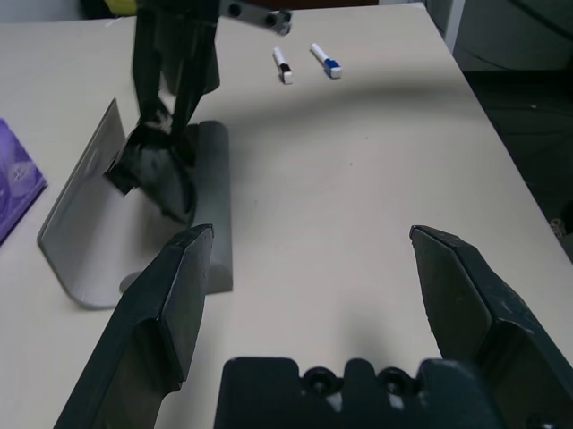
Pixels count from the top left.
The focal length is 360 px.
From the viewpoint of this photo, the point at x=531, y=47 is 2.026 m away.
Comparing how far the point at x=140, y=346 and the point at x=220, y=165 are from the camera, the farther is the point at x=220, y=165.
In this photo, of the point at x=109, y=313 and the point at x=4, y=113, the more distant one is the point at x=4, y=113.
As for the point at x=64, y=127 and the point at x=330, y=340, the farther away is the point at x=64, y=127.
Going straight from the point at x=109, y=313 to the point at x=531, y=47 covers 2.586 m.
